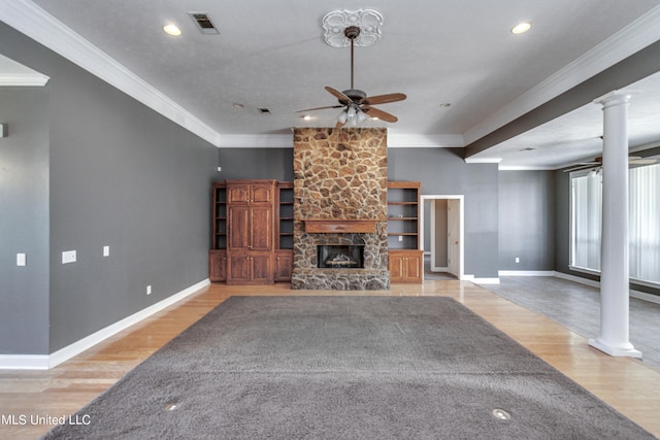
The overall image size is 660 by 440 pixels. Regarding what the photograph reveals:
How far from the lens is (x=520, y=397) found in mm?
2502

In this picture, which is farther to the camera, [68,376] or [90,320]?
[90,320]

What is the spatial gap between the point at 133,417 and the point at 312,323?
2401 mm

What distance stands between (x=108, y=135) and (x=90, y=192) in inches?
31.9

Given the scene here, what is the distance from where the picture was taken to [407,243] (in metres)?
7.32

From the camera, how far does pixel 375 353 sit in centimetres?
331

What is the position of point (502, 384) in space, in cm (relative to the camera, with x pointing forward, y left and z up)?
(268, -155, -148)

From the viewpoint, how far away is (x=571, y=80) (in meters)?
3.89

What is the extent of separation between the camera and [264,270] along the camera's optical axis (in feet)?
22.3

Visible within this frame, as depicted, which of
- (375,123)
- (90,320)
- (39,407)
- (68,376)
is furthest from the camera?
(375,123)

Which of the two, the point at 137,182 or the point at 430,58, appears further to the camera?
the point at 137,182

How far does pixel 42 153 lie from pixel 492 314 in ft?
20.0

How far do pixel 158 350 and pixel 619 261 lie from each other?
527cm

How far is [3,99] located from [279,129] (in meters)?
4.45

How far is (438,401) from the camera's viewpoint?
243cm

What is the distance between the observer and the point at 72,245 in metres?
3.31

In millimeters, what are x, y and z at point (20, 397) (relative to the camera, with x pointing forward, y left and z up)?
(2510, 2597, -1487)

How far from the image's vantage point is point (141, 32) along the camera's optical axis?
10.5 ft

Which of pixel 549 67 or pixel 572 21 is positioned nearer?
pixel 572 21

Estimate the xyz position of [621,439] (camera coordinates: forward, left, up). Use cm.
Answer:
(203, -197, -149)

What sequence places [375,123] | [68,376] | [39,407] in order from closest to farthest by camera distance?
1. [39,407]
2. [68,376]
3. [375,123]

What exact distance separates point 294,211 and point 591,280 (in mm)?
7261

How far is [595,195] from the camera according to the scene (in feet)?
23.9
